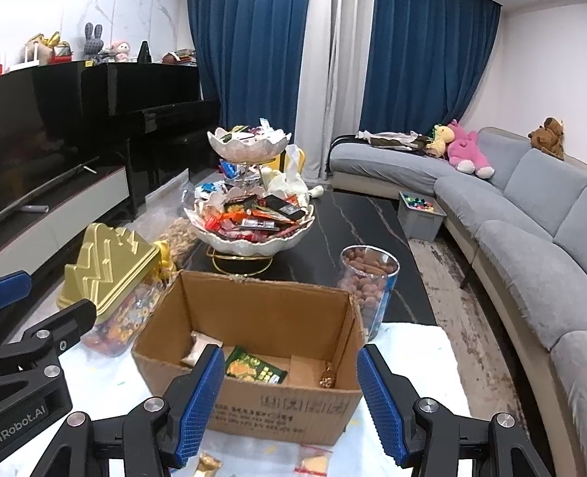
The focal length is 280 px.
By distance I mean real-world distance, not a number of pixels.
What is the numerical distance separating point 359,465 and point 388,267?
30.6cm

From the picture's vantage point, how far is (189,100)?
242.2 cm

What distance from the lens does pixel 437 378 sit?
380 millimetres

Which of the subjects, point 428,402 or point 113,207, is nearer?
point 428,402

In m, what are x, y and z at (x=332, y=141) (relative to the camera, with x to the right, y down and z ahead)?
(0.358, -0.912, 2.525)

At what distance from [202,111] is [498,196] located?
2359 mm

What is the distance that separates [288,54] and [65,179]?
6.662ft

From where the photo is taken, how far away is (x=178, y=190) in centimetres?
66.2

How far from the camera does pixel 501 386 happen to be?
2.435 ft

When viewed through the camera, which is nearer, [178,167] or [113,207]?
[113,207]

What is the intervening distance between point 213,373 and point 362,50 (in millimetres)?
2796

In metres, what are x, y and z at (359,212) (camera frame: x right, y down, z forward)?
(0.226, -0.093, 0.957)

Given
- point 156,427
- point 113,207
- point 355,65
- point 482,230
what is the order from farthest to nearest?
point 355,65 > point 113,207 > point 482,230 > point 156,427

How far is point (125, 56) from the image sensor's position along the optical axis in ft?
4.913

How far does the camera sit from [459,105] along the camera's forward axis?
7.138 feet

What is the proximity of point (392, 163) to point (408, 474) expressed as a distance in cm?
182.8

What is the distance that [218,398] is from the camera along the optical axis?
23.8 centimetres

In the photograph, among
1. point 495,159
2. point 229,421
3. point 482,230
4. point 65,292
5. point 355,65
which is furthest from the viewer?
point 355,65

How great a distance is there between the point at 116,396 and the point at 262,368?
233 millimetres

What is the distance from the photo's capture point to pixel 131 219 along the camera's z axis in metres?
1.682

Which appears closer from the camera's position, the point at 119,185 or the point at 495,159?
the point at 119,185

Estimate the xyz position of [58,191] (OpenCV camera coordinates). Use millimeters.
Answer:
(-1303, -317, 1163)

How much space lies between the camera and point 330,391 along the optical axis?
0.704ft
